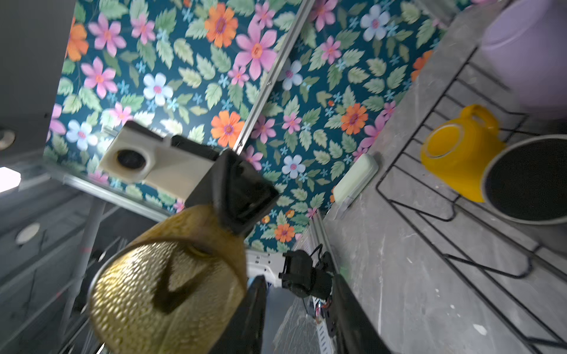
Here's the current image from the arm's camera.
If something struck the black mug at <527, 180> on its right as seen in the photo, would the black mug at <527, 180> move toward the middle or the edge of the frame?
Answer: the middle
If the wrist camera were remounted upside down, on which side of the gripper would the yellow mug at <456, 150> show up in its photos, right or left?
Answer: left
